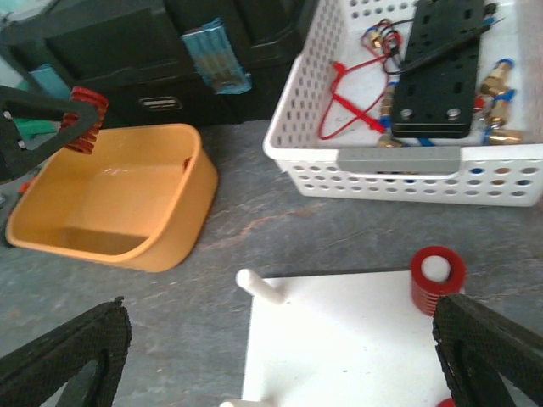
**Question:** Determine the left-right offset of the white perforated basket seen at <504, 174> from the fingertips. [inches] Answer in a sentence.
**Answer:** The side offset from the fingertips to the white perforated basket works out to 6.1 inches to the right.

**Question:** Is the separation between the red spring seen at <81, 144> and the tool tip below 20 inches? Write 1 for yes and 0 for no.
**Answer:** 1

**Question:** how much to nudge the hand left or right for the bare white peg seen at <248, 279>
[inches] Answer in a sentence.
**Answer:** To line the gripper up with the bare white peg seen at <248, 279>, it needs to move 0.7 inches to the left.

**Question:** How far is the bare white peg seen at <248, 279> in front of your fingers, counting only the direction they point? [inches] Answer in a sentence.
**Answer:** Along the gripper's pointing direction, the bare white peg seen at <248, 279> lies ahead of the fingertips by 4.1 inches.

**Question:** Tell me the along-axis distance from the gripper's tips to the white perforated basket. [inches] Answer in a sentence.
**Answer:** The approach depth from the fingertips to the white perforated basket is about 5.3 inches.

